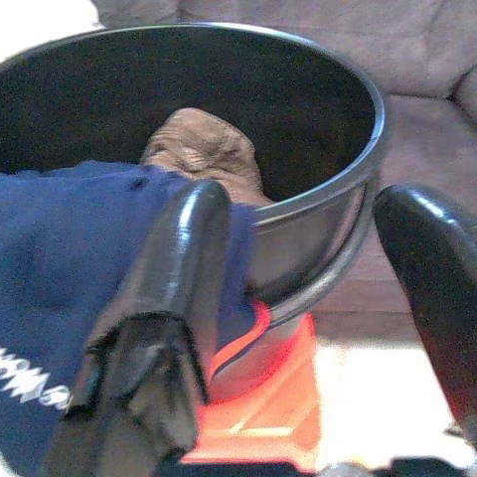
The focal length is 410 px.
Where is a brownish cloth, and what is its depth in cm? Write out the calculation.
Location: (195, 144)
Opposite edges: (157, 130), (260, 173)
Size in pixels = √((260 − 157)² + (173 − 130)²) = 112 px
Actual size ≈ 12.1 cm
Depth = focal length × actual size / size in pixels = 410 × 12.1 / 112 = 44.3 cm
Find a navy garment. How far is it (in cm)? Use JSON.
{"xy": [54, 238], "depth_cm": 16.3}
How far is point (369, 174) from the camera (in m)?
0.213
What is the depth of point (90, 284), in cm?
16.0
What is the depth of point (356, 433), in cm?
66.5
